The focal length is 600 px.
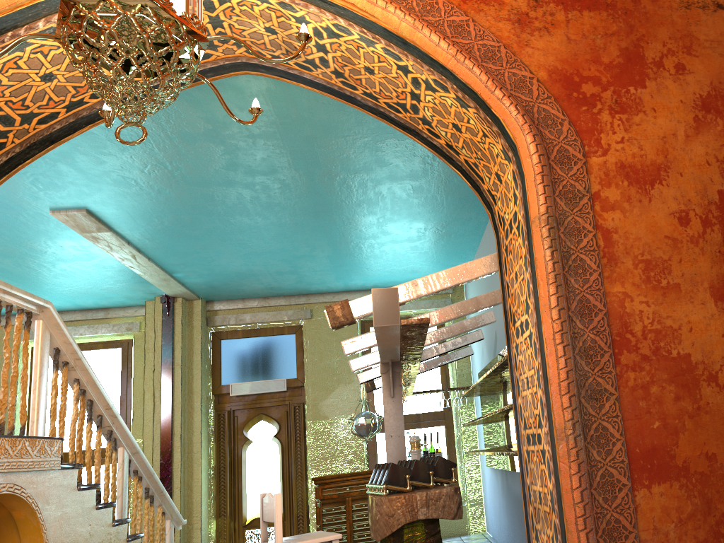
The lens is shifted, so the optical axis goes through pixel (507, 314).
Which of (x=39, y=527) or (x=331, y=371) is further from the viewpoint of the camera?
(x=331, y=371)

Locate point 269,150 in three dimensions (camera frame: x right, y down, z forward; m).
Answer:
(-2.28, -1.55, 5.69)

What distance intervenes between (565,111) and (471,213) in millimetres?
4416

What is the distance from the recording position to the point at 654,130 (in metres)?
3.60

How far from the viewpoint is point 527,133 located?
132 inches

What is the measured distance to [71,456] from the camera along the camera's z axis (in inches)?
214

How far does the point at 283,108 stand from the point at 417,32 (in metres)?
2.12

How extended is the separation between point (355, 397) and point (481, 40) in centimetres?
802

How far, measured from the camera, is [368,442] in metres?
10.5

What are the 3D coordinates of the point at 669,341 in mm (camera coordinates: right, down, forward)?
(901, 150, 3326)

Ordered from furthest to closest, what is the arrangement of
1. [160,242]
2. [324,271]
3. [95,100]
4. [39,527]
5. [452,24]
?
[324,271]
[160,242]
[39,527]
[95,100]
[452,24]

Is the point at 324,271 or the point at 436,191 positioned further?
the point at 324,271

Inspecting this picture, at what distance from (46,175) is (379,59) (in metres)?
3.96

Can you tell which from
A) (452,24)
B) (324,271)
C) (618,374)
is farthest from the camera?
(324,271)

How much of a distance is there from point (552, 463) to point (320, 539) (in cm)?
234

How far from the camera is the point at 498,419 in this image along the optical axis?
8.07 meters

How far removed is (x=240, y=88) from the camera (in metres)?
4.71

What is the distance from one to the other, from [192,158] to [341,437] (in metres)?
5.89

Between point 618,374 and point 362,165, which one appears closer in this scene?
point 618,374

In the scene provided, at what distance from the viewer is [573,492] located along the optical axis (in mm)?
2998

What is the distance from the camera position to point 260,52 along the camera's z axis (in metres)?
4.19

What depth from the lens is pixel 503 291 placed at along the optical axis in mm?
4341

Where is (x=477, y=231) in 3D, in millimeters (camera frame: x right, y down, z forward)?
(-441, -1181, 8556)
